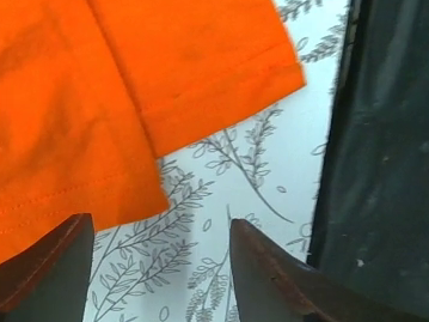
**How far should you strafe to line up with the t-shirt hem at x=20, y=223?**
Left by 5.4 centimetres.

**Ignoring left-right and up-down, how far ahead of the fingers along the approach axis is the t-shirt hem at x=20, y=223?**
Approximately 1.9 centimetres.

